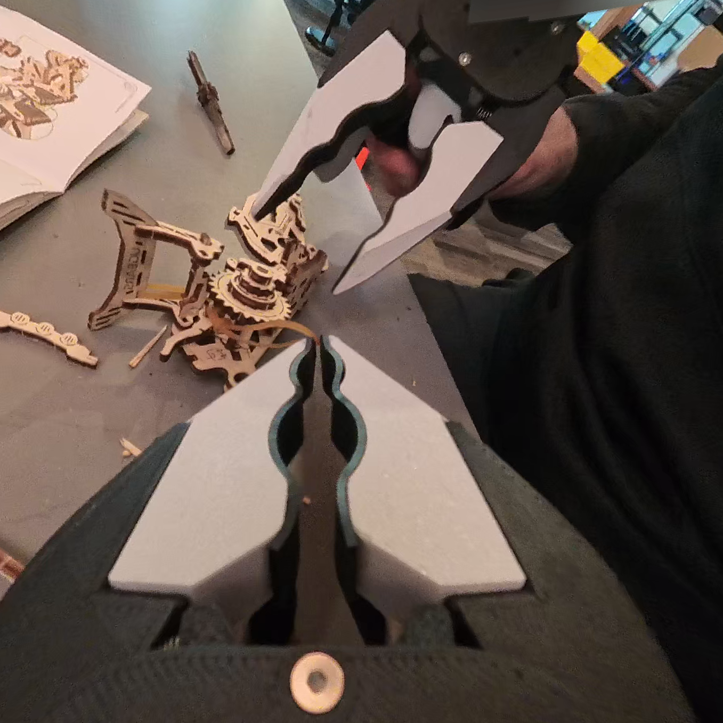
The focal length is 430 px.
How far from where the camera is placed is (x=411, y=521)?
2.85 inches

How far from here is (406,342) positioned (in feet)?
0.908

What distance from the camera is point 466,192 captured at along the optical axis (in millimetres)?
206

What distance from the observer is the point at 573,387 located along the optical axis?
25.1 cm

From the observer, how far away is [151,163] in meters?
0.236

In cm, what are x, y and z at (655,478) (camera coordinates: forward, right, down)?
(21.7, 13.7, 5.7)

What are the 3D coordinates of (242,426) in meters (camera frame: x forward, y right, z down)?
(0.091, -0.027, 0.015)

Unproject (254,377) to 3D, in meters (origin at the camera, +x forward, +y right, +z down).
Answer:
(0.108, -0.028, 0.005)

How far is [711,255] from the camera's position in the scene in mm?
223

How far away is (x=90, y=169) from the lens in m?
0.208

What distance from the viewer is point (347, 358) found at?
0.389 feet

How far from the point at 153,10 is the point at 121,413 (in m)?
0.354

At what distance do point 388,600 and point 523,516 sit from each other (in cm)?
2.7

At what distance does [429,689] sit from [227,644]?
0.026 metres

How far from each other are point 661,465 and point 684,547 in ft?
0.127

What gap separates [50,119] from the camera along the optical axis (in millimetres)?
196
